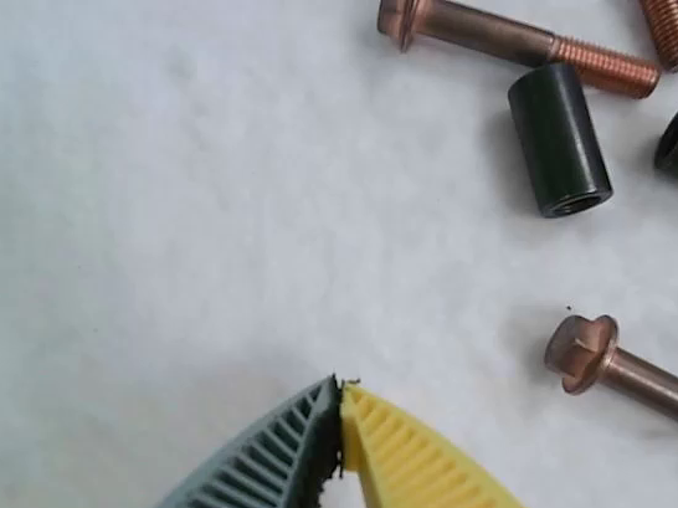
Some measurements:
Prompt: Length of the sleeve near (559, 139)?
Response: 1.4 inches

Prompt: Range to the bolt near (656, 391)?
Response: 4.9 inches

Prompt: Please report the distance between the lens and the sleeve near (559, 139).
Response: 5.1 inches

